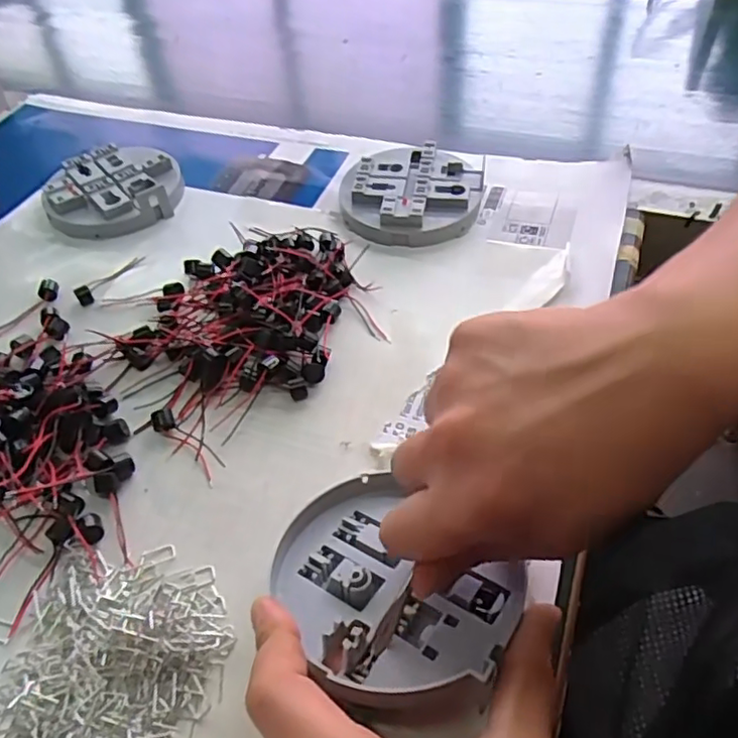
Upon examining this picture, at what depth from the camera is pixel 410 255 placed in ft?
1.41

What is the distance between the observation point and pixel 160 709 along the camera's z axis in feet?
0.83

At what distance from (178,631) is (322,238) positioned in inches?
10.42

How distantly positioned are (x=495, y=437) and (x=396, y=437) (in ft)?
0.43

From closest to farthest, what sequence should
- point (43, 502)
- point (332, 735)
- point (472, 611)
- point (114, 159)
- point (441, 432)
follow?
point (332, 735)
point (441, 432)
point (472, 611)
point (43, 502)
point (114, 159)

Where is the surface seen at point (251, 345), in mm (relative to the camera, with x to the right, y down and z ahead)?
(-68, -14, 365)

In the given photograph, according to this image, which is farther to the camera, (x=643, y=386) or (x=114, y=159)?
(x=114, y=159)

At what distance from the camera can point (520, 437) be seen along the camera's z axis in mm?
209

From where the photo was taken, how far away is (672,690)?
0.34 meters

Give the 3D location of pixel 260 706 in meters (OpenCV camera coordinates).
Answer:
(-0.034, 0.107, 0.199)

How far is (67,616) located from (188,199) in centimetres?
31.5

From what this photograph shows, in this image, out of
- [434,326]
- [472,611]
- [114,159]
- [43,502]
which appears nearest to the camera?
[472,611]

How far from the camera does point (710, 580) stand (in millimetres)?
377

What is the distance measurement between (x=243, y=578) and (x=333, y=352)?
144mm

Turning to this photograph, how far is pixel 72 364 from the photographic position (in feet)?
1.21

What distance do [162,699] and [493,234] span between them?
341mm

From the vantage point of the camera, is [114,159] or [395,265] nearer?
[395,265]

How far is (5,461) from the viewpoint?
12.38 inches

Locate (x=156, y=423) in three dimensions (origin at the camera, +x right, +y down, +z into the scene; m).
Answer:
(-0.117, 0.030, 0.346)

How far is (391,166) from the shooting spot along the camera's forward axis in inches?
18.30

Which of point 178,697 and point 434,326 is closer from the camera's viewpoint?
point 178,697

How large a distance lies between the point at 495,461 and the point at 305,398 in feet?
0.55

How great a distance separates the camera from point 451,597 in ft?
0.85
